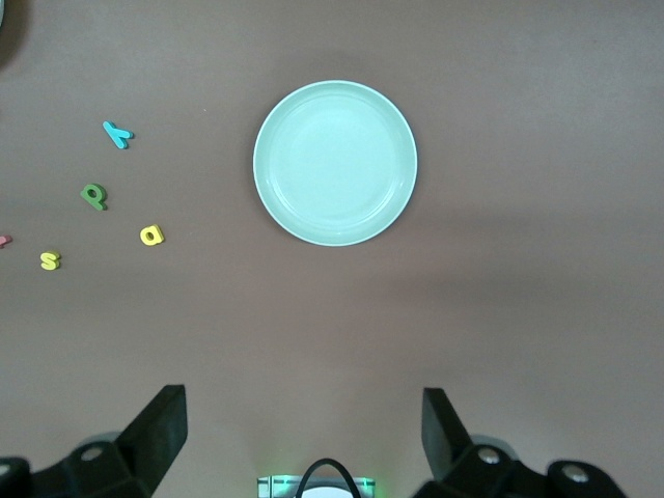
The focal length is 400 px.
the blue plate measured width: 19.7 cm
